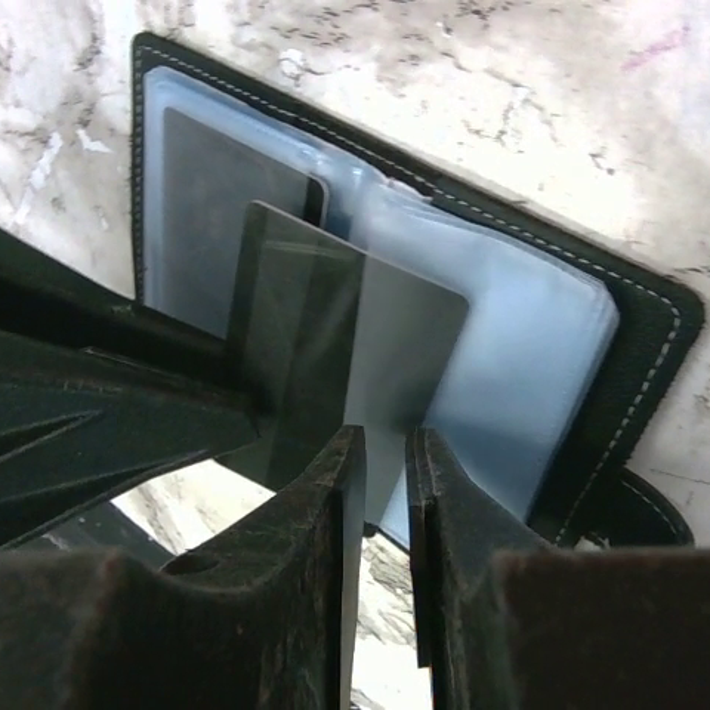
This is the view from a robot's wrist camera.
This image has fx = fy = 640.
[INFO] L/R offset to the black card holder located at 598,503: 4.5cm to the right.
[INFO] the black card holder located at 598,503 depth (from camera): 13.5cm.
